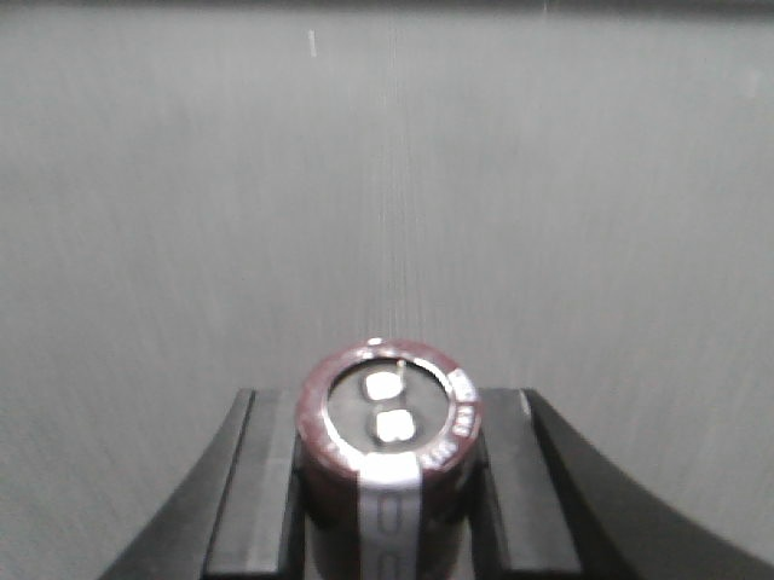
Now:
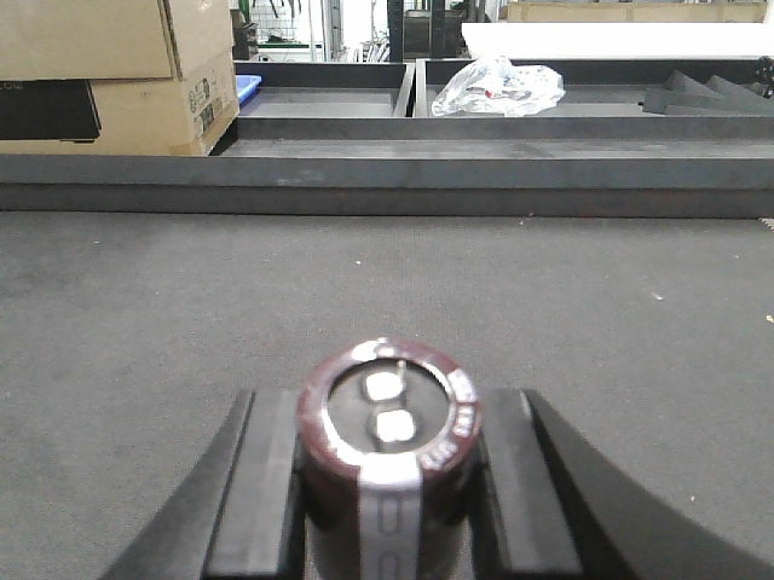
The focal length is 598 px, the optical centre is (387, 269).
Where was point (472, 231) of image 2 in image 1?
[434, 20]
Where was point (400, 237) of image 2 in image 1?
[333, 19]
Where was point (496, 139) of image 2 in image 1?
out of view
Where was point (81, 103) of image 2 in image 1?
out of view
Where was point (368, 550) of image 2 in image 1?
moved
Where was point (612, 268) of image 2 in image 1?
[630, 63]
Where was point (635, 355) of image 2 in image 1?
[685, 149]
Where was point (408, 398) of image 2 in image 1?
moved
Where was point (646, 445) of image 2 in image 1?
[734, 251]
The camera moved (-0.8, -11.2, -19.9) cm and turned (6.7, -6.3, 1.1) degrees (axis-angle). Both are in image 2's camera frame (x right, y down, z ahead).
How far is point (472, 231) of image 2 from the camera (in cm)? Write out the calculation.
Match in image 1: (434, 20)
Lens distortion: small
Corrected for the turn = (434, 20) rotated by (-6.7, 6.3, -1.1) degrees = (494, 94)
Parallax in y = 94 − 231 = -137 px
Pixels from centre = 94 − 269 = -175 px
Depth = (focal length × move down − pixels from centre × move ahead) / parallax = (598 × (-11.2) − (-175) × (-19.9)) / (-137) = (-6697.6 − 3482.5) / (-137) = -10180.1 / (-137) = 74.3 cm
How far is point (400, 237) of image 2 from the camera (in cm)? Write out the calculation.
Match in image 1: (333, 19)
Lens distortion: small
Corrected for the turn = (333, 19) rotated by (-6.7, 6.3, -1.1) degrees = (396, 99)
Parallax in y = 99 − 237 = -138 px
Pixels from centre = 99 − 269 = -170 px
Depth = (focal length × move down − pixels from centre × move ahead) / parallax = (598 × (-11.2) − (-170) × (-19.9)) / (-138) = (-6697.6 − 3383) / (-138) = -10080.6 / (-138) = 73.0 cm
